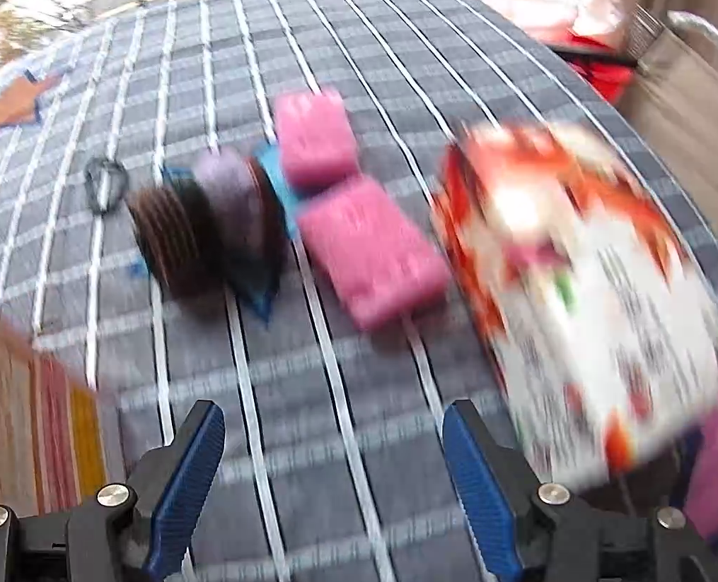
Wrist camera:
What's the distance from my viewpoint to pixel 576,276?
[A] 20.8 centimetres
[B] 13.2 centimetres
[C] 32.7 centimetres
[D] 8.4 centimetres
[B]
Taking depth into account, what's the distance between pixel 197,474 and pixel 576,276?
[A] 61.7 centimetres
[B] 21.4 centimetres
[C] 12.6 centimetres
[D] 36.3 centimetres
[C]
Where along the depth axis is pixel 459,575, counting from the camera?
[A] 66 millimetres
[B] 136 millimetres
[B]
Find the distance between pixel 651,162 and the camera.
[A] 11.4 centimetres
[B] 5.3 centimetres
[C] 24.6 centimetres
[C]
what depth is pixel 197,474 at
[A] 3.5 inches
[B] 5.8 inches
[A]
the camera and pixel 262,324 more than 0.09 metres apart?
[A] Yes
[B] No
[A]
